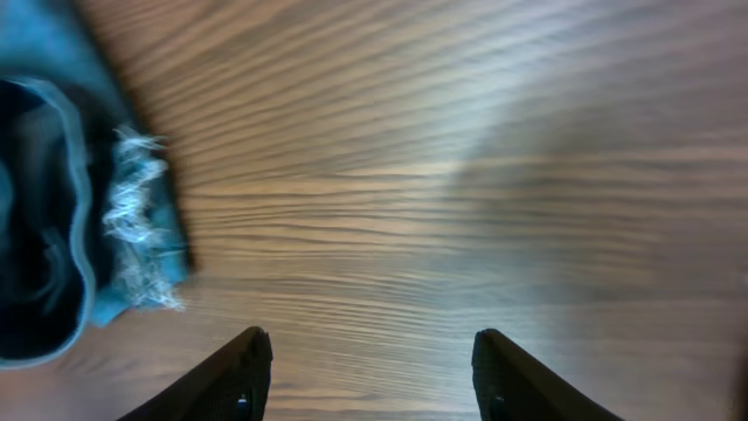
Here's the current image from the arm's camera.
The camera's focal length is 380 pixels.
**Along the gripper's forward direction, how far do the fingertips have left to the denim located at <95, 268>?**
6.4 in

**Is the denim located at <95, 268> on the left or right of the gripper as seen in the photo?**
Left

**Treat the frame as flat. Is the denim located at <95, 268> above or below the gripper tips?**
Above

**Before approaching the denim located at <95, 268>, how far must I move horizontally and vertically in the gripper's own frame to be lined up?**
Left by 8.1 in and down by 3.4 in

